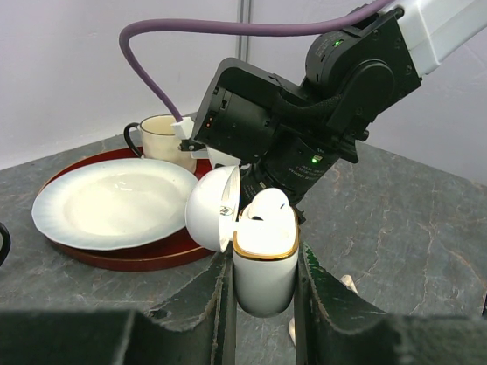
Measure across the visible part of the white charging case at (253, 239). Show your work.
Real size ≈ 5.3 cm
Edges: (208, 174), (292, 293)
Size in pixels = √((292 − 208)² + (293 − 174)²) = 146 px
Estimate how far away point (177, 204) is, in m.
0.479
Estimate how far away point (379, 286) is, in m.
0.428
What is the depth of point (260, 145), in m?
0.266
